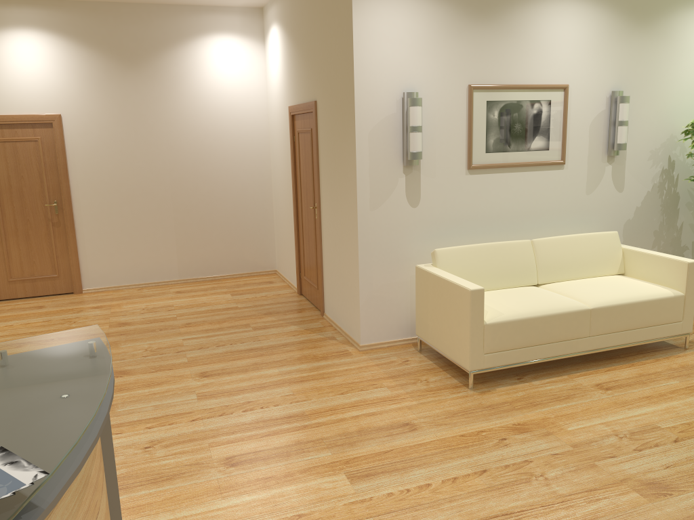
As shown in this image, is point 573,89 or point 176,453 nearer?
point 176,453

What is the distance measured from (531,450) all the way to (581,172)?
9.90 ft

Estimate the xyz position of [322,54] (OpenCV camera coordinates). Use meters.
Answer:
(-0.21, -1.82, 5.33)

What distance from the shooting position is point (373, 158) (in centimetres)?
483

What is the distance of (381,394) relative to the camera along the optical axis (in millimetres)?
4247

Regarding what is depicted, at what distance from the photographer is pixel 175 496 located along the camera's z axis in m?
3.11

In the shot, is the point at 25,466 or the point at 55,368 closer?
the point at 25,466

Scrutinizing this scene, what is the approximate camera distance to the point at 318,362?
4.87m

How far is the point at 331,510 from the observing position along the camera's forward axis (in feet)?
9.69

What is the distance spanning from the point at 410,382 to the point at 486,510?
156cm

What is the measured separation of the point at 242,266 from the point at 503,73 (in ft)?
13.9

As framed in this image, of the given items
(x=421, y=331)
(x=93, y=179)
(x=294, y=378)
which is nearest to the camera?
(x=294, y=378)

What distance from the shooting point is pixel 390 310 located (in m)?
5.14

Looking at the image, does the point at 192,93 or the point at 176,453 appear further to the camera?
the point at 192,93

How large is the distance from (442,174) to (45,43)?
4.78 m

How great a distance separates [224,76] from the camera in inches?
291

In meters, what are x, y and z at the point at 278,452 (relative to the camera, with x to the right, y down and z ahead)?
(-0.40, 1.13, 3.51)

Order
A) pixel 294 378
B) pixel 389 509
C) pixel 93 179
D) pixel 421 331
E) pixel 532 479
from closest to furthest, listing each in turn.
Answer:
pixel 389 509
pixel 532 479
pixel 294 378
pixel 421 331
pixel 93 179

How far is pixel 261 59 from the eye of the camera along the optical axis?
7.49 meters

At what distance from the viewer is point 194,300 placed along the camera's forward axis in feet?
22.4

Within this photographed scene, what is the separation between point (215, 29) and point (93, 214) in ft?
8.74

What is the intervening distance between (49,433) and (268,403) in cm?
279

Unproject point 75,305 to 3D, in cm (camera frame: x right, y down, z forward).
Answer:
(-307, 51, 679)
